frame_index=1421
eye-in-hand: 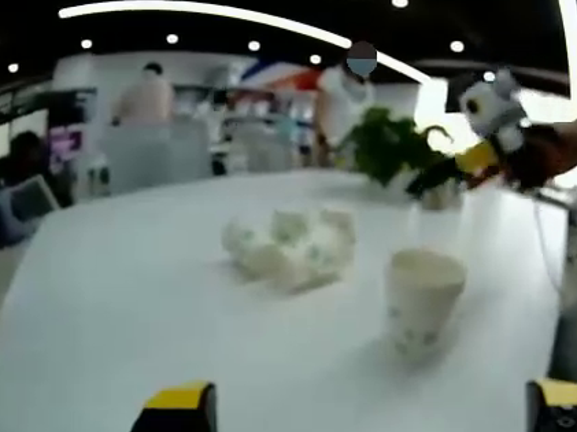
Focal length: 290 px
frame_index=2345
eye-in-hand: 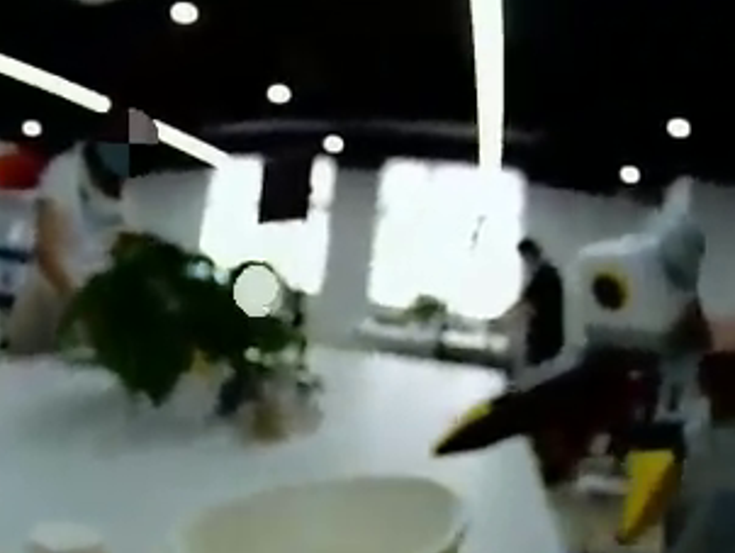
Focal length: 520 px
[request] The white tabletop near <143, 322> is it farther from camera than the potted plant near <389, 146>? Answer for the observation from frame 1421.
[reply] No.
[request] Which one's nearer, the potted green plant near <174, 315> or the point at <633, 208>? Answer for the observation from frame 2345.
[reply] Going with the potted green plant near <174, 315>.
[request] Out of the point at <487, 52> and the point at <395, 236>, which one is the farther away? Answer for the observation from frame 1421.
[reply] Probably the point at <487, 52>.
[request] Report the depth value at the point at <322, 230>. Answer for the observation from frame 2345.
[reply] 5.614 m, roughly.
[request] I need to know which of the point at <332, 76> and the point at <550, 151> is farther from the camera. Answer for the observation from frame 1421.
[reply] Farther: the point at <332, 76>
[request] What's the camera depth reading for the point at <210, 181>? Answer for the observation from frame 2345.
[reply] Its depth is about 5.875 m.
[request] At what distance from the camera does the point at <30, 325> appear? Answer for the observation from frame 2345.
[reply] 1.237 m or so.
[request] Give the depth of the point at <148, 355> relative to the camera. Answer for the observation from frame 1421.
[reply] Maybe 0.245 m.
